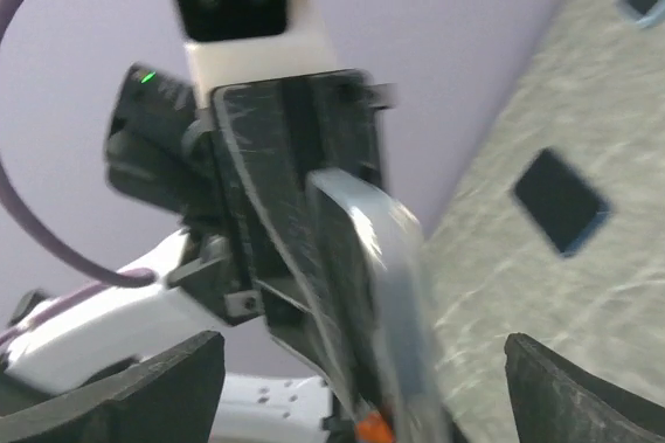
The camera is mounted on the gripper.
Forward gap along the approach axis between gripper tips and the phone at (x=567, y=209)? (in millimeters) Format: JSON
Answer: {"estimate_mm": 319}
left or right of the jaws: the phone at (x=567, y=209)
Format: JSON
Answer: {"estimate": "right"}
